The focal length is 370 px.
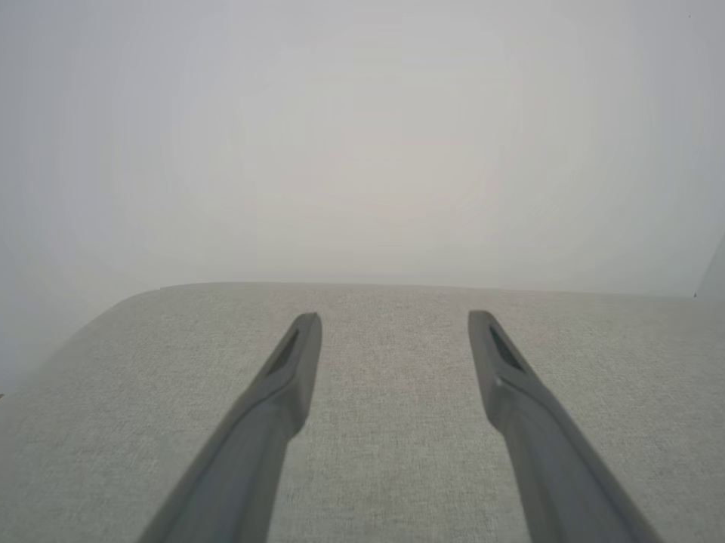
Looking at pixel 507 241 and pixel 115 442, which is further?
pixel 507 241

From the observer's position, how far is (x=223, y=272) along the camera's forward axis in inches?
27.47

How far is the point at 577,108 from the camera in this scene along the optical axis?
53.5 cm

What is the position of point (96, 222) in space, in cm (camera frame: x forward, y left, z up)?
(66.9, 45.5, 8.5)

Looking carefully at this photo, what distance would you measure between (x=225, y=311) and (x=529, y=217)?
19.98 inches

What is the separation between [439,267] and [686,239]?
474mm

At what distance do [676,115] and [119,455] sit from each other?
2.677 ft

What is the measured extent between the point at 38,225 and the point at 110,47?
0.349 metres

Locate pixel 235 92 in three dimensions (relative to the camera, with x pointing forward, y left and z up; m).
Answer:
(0.553, 0.186, 0.266)

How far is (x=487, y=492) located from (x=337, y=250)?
49.6 cm

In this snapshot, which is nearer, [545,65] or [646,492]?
[646,492]

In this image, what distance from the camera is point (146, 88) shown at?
1.828 ft

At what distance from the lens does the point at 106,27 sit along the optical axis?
51.4cm

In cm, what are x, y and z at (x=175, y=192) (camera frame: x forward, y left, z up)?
(63.6, 30.6, 13.2)

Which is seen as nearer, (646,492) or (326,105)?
(646,492)

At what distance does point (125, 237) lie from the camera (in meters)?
0.679

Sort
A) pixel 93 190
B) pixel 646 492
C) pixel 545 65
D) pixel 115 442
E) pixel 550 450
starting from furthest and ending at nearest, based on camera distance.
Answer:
pixel 93 190
pixel 545 65
pixel 115 442
pixel 646 492
pixel 550 450

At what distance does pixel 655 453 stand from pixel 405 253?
47.7 cm

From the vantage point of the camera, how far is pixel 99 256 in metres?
0.699

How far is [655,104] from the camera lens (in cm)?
52.4

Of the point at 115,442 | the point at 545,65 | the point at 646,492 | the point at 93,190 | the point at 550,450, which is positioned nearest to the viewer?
the point at 550,450

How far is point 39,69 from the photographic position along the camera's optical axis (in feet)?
1.789

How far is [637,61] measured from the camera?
1.631 feet
